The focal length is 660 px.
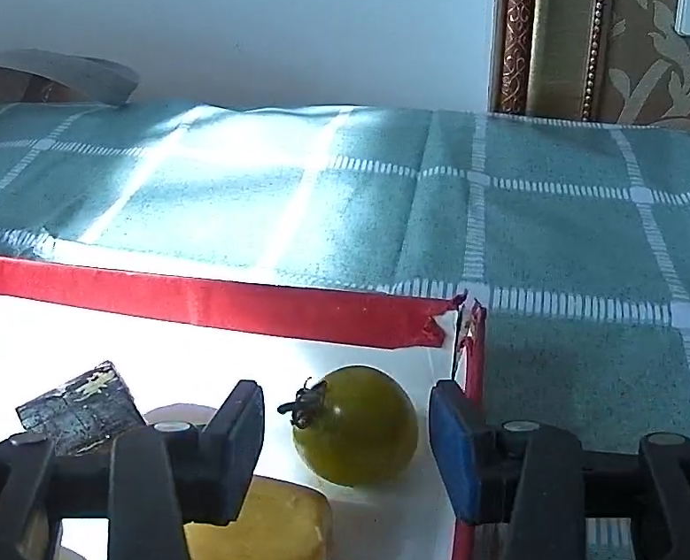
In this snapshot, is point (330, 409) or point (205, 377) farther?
point (205, 377)

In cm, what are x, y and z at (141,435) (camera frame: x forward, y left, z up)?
(9.2, 2.9, -2.3)

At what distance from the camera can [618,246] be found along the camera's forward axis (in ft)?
0.963

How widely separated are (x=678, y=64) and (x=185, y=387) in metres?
0.408

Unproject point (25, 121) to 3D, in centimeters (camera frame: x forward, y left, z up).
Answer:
(42.2, 22.8, 11.0)

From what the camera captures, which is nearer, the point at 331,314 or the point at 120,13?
the point at 331,314

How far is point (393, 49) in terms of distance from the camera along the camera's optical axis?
531mm

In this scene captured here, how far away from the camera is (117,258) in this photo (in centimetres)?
29.0

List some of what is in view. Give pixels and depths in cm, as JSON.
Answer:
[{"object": "green tomato", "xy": [354, 427], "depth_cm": 15.1}, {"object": "red-rimmed white tray", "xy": [177, 287], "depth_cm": 22.6}]

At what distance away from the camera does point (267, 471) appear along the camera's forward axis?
19.2cm

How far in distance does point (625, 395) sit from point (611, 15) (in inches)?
12.16

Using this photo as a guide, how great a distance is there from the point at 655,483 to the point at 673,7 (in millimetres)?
434

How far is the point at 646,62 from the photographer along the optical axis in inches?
16.76

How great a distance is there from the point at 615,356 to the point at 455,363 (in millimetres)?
70

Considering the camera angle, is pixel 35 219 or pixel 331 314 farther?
pixel 35 219

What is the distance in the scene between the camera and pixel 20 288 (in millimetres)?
240

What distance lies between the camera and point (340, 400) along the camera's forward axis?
0.153 meters

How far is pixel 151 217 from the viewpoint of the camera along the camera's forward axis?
318 millimetres
